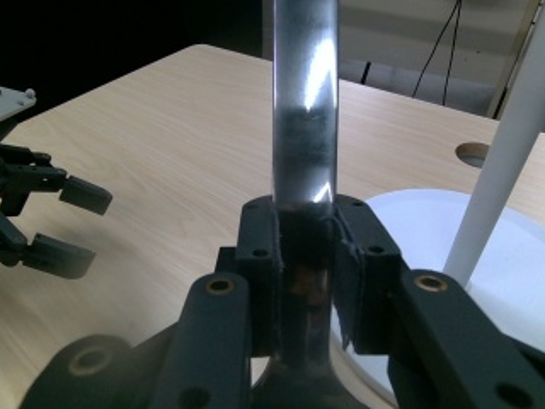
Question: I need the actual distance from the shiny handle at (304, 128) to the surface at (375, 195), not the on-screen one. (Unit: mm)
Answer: 300

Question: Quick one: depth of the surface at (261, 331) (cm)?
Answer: 7.9

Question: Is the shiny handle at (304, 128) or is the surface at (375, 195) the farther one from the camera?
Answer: surface at (375, 195)

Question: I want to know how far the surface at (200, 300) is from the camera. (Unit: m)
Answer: 0.065

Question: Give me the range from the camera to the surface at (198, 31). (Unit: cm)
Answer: 123.5

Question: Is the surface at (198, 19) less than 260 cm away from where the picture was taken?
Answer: yes

